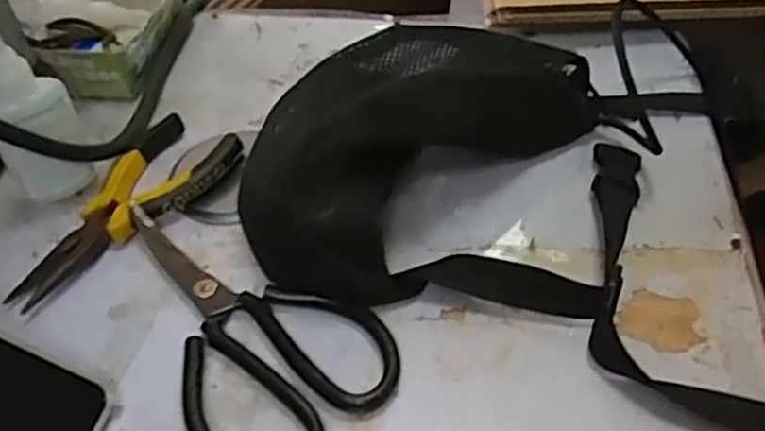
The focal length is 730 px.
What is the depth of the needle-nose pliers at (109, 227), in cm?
43.8
